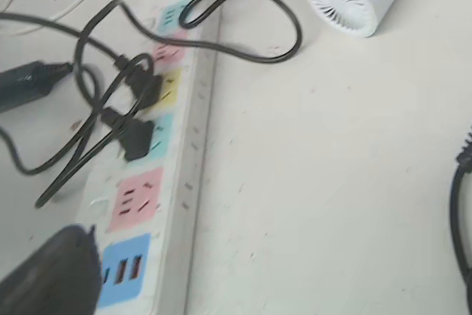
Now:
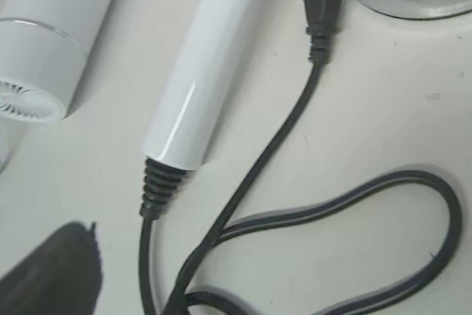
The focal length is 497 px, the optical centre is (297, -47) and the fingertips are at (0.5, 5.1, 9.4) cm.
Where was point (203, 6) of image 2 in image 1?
out of view
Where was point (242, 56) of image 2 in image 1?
out of view
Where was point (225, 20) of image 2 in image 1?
out of view
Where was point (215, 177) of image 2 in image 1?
out of view
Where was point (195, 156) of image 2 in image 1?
out of view
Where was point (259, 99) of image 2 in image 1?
out of view
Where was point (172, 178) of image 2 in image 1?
out of view
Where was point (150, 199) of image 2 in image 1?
[471, 153]
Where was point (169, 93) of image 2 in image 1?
out of view
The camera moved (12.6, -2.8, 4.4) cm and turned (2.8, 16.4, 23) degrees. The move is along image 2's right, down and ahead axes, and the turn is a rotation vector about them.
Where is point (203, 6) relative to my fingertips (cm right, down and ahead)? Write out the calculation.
In image 1: out of view, so can't triangulate
Depth by eye ≈ 26.7 cm
Right of the camera ≈ -5.1 cm
Down from the camera ≈ 2.7 cm
From the fingertips = (right, down, depth) - fingertips = (-5.1, 2.7, 26.7) - (0.5, 5.1, 9.4) = (-5.6, -2.4, 17.3) cm
Between the fingers? no
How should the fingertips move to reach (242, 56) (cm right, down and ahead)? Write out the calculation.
In image 1: out of view, so can't triangulate
Depth by eye ≈ 29.0 cm
Right of the camera ≈ -3.2 cm
Down from the camera ≈ 5.6 cm
From the fingertips = (right, down, depth) - fingertips = (-3.2, 5.6, 29.0) - (0.5, 5.1, 9.4) = (-3.7, 0.5, 19.6) cm
Between the fingers? no
